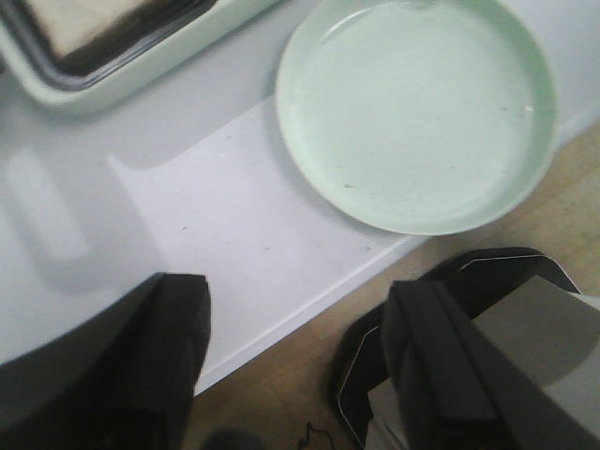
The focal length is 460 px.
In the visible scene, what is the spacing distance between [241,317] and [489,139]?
0.209m

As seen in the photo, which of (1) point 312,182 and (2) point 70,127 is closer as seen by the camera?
(1) point 312,182

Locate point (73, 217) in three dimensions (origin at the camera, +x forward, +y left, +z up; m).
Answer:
(0.330, 0.162, -0.010)

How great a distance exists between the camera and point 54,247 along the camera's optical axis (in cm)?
32.7

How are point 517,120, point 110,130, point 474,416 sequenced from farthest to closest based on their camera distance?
1. point 110,130
2. point 517,120
3. point 474,416

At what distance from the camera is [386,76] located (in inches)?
12.93

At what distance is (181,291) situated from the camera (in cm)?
10.5

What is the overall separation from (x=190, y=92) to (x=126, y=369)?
0.286 metres

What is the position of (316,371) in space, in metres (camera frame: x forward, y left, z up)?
(1.052, -0.035, -0.382)

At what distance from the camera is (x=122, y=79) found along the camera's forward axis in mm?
293

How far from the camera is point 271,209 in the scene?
1.058ft

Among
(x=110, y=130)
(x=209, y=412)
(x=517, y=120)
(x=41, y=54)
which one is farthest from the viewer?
(x=209, y=412)

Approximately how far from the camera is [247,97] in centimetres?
33.7

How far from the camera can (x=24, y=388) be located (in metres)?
0.067

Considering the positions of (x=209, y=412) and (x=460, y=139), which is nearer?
(x=460, y=139)

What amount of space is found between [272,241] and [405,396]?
22.9 cm

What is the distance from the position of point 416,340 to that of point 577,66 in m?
0.321

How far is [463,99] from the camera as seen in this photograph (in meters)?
0.322

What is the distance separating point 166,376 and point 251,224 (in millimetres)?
242

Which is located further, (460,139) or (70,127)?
(70,127)

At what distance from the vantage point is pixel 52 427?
0.211 feet

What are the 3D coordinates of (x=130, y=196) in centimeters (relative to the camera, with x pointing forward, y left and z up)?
(33.0, 12.2, 0.6)

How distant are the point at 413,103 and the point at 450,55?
0.044 m
